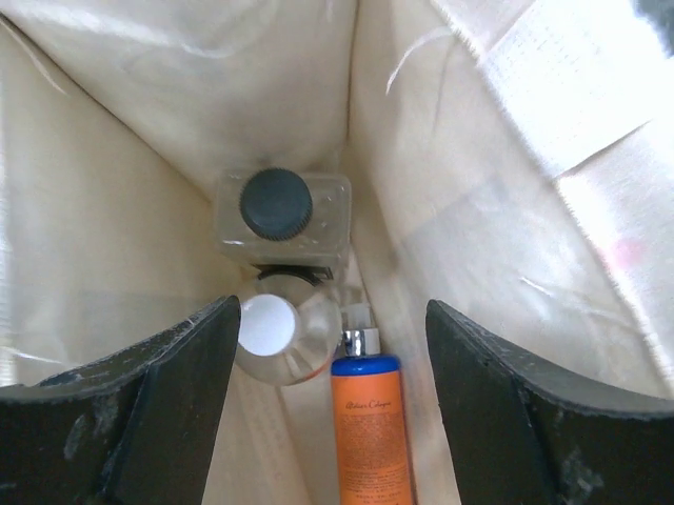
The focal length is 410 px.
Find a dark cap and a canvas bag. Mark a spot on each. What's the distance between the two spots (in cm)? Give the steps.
Dark cap: pixel (277, 207), depth ≈ 20.3 cm
Canvas bag: pixel (164, 97), depth ≈ 14.8 cm
Gap across the image ≈ 4.7 cm
Depth gap = 20.3 - 14.8 = 5.5 cm
Total distance = √(gap across the image² + depth gap²) = √(4.7² + 5.5²) = 7.2 cm
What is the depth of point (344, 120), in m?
0.23
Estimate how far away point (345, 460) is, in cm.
29.7
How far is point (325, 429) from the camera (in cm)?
33.9
